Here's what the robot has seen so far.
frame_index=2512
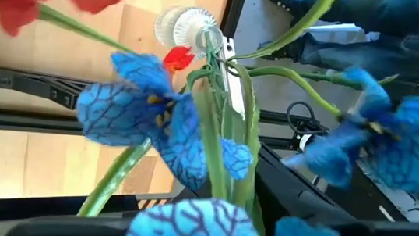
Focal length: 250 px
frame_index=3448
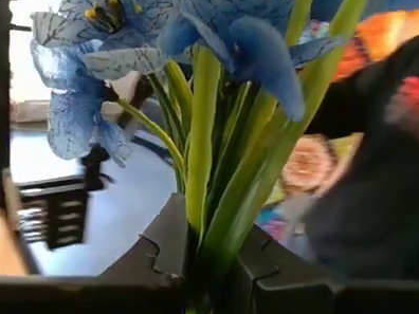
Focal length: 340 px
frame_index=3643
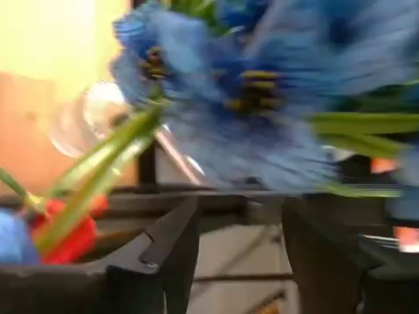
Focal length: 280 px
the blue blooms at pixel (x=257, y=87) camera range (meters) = 0.097
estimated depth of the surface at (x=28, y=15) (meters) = 0.272
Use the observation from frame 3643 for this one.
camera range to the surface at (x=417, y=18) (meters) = 0.078
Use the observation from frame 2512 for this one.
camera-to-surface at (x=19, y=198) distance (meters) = 0.378
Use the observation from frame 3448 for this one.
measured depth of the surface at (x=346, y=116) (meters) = 0.739
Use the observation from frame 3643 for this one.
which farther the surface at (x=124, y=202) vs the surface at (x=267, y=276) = surface at (x=267, y=276)
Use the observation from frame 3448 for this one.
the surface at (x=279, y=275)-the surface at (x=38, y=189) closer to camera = surface at (x=279, y=275)
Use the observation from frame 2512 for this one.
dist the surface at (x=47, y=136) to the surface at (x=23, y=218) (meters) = 0.162
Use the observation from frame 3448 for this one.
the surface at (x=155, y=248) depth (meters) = 0.070
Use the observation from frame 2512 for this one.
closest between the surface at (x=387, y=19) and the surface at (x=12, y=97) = surface at (x=12, y=97)
